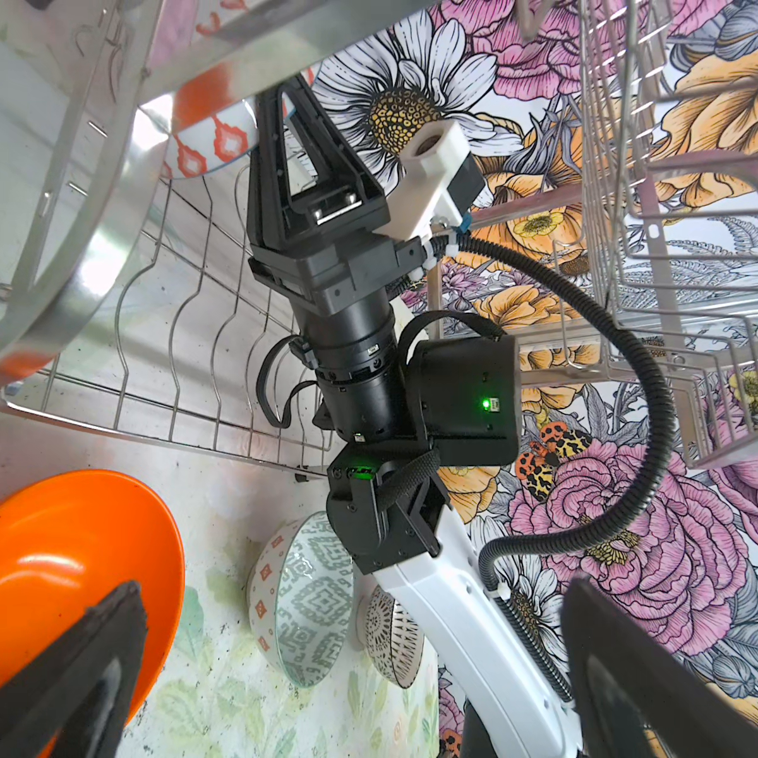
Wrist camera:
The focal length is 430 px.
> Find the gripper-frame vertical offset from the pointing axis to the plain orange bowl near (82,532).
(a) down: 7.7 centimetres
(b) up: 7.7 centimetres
(a) down: 7.7 centimetres
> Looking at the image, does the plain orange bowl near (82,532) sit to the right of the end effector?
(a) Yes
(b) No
(b) No
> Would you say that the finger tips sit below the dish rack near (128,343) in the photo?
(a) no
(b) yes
(b) yes
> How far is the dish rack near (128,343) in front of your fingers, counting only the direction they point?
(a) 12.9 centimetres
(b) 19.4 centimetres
(b) 19.4 centimetres
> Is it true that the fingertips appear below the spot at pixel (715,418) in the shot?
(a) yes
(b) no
(a) yes
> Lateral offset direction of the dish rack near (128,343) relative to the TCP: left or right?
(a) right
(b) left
(b) left
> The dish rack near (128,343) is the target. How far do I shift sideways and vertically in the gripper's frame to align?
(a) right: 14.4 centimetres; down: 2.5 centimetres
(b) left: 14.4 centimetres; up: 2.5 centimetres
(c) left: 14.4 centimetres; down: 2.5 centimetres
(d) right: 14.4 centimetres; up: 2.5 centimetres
(c) left: 14.4 centimetres; down: 2.5 centimetres
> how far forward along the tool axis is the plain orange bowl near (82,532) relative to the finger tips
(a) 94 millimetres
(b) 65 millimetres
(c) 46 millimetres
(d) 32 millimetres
(a) 94 millimetres
